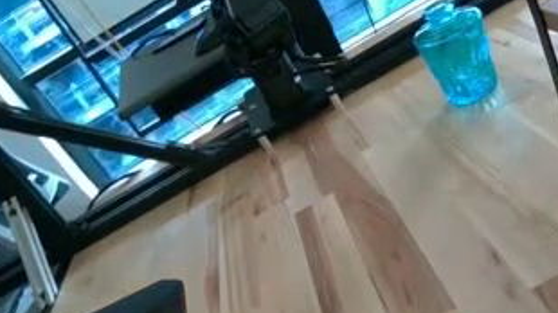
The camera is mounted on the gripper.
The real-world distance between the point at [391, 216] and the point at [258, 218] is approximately 176mm.
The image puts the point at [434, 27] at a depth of 570mm.
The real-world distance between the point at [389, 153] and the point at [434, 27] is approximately 131mm.
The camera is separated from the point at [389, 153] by 584mm.
